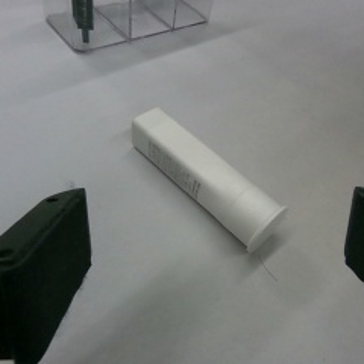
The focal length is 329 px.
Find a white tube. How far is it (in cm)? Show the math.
Position in the image: (205, 178)
Endpoints: (187, 194), (219, 157)
Size in pixels = √((219 - 187)² + (194 - 157)²) = 49 px
Physical size ≈ 2.4 cm
Distance = focal length × physical size / size in pixels = 329 × 2.4 / 49 = 16.1 cm
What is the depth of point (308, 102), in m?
0.24
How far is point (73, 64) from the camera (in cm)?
22.4
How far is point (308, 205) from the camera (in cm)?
17.8
